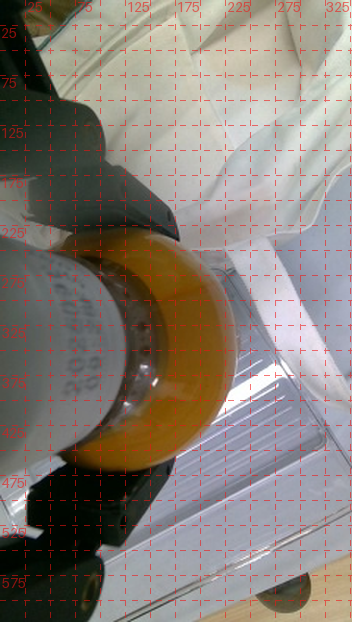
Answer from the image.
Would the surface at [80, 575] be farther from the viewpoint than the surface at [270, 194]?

no

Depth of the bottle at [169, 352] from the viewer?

~0.074 meters

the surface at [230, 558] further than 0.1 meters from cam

yes

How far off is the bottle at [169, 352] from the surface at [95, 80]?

~0.264 meters

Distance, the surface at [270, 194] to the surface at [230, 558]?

~0.283 meters

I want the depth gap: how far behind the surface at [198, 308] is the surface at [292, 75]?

~0.187 meters

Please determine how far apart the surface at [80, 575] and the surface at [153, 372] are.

~0.042 meters

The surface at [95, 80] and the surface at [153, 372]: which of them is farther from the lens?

the surface at [95, 80]

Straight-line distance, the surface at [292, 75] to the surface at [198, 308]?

~0.286 meters

